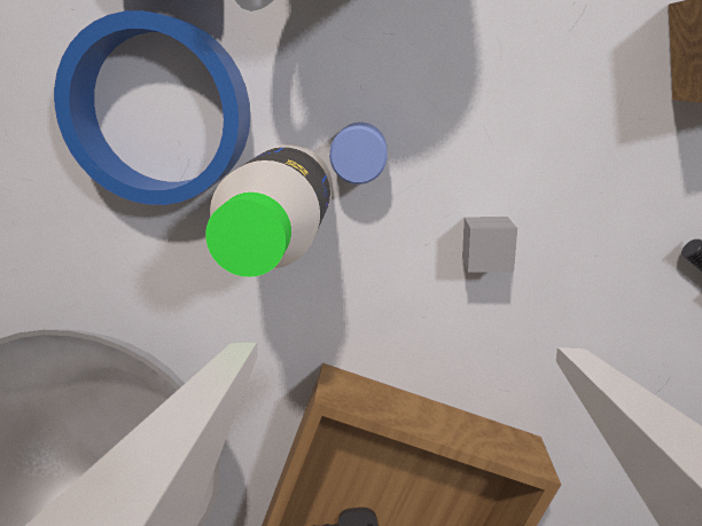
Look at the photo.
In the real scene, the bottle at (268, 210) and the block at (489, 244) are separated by 13cm, point to point.
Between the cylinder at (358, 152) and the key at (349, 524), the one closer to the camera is the cylinder.
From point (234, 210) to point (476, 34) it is 15cm.
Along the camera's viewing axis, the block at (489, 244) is 27cm out.
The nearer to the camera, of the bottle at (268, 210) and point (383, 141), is the bottle at (268, 210).
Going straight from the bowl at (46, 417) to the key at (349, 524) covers 21cm.
